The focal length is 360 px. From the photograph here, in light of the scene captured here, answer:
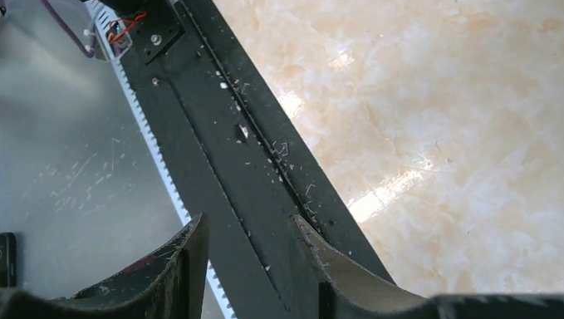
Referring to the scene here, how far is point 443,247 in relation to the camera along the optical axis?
11.64 inches

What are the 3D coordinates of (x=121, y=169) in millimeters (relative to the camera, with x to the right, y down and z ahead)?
(-207, 13, 450)

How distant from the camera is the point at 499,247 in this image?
0.918ft

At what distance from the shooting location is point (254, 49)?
0.398m

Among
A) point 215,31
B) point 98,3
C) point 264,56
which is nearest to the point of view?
point 264,56

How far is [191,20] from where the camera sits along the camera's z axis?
445mm

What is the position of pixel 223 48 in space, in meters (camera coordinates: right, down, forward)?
(-0.068, -0.129, 0.418)

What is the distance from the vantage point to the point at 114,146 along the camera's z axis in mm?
462

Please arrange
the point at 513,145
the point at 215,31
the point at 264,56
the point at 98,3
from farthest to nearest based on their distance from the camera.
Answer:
the point at 98,3, the point at 215,31, the point at 264,56, the point at 513,145

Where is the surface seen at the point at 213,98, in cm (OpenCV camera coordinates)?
(-8.0, -7.0, 41.0)

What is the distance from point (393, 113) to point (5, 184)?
1.986 feet

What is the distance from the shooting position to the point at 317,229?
34.2 centimetres

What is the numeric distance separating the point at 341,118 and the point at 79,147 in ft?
1.224

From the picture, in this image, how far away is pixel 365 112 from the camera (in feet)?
1.106

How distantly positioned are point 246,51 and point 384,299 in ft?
1.215

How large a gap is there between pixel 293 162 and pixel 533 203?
0.197m

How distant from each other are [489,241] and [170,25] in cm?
41.0

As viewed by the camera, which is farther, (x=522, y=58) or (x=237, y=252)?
(x=237, y=252)

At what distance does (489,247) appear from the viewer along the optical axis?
0.926 feet

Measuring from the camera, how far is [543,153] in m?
0.278

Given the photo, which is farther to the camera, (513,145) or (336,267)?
(513,145)

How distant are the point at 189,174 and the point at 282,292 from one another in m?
0.164

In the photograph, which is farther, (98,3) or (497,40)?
(98,3)
